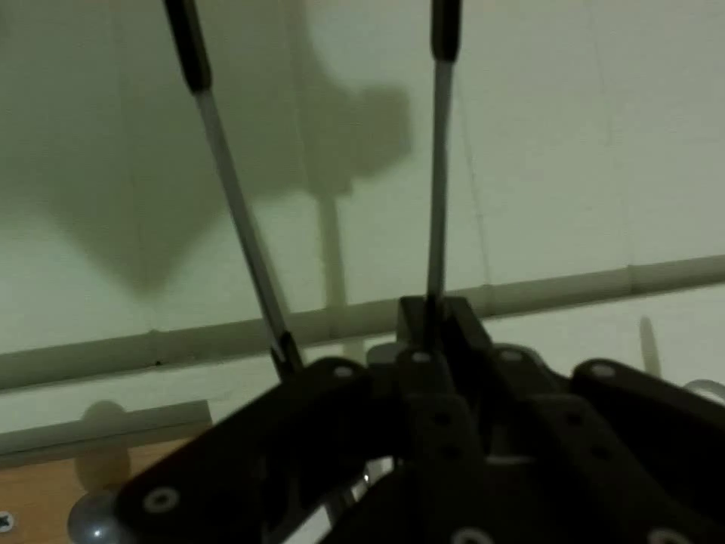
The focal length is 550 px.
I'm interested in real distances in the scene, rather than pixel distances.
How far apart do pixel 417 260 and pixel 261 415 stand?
183 mm

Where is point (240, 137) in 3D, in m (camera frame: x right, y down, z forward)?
(-0.058, -0.064, 0.261)

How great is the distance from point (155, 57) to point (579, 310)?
0.774ft

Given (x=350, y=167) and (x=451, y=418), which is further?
(x=350, y=167)

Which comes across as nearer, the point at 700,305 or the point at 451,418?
the point at 451,418

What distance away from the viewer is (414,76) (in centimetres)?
28.4

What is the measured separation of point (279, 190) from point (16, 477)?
0.161 metres

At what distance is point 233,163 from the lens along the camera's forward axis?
260 mm

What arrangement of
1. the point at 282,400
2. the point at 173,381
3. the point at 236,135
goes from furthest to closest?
the point at 236,135 > the point at 173,381 > the point at 282,400

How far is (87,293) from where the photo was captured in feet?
0.789

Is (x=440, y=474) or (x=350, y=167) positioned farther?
(x=350, y=167)

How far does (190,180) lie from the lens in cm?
25.4

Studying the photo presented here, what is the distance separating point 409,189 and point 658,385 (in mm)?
176

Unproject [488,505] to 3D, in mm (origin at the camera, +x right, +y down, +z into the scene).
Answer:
(17, 31, 76)

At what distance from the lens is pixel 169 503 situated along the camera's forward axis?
3.19 inches

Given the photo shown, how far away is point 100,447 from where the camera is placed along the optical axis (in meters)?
0.215

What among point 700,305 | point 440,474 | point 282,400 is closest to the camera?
point 440,474

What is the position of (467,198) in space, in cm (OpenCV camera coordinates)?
(5.3, -3.8, 28.6)

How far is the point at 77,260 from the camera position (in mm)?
240

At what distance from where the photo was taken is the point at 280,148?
0.265 m

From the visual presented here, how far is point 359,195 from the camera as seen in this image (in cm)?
27.3

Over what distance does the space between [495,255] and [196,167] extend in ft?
0.504

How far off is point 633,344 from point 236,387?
7.66 inches
